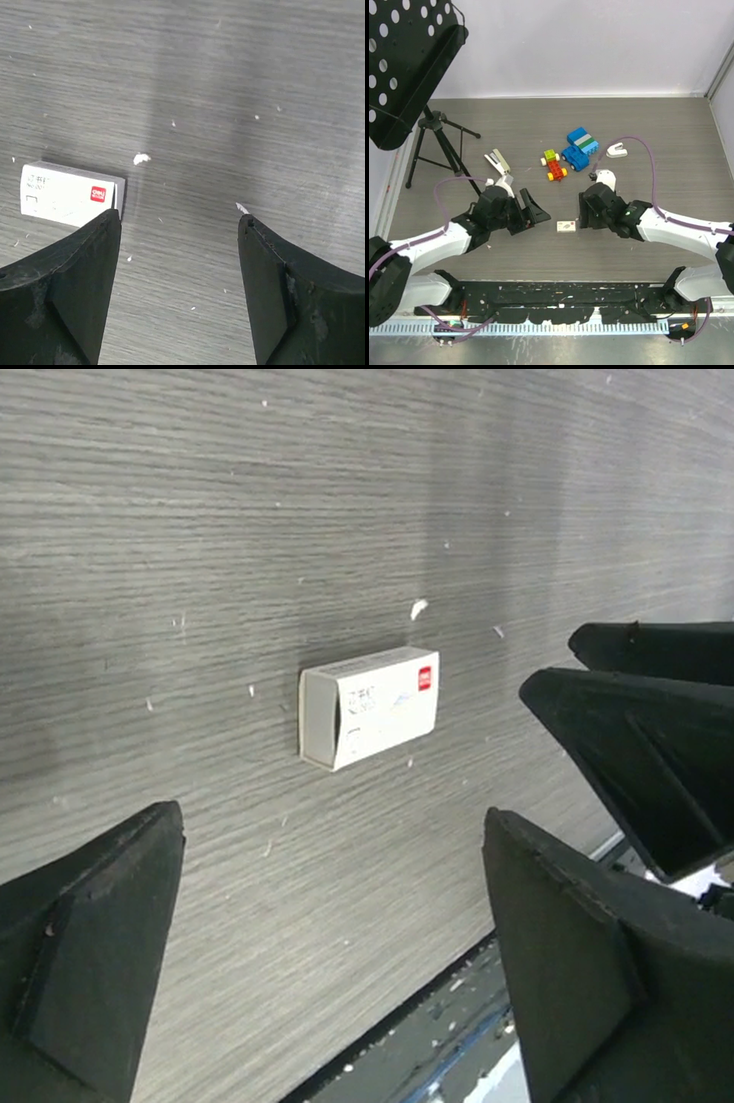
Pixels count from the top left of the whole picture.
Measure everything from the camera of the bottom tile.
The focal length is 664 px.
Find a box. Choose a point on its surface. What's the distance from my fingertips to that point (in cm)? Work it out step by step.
Where the fingertips would meet: at (327, 821), depth ≈ 14.9 cm
Box: at (373, 707), depth ≈ 21.7 cm
Forward = object depth - fingertip depth = 21.7 - 14.9 = 6.8 cm
Right of the fingertips ≈ 1.3 cm
Down from the fingertips ≈ -2.9 cm
Straight-line distance = √(forward² + right² + down²) = √(6.8² + 1.3² + (-2.9)²) = 7.5 cm
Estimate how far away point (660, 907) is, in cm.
8.8
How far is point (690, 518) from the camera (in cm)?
46.0
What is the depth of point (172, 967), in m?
0.203
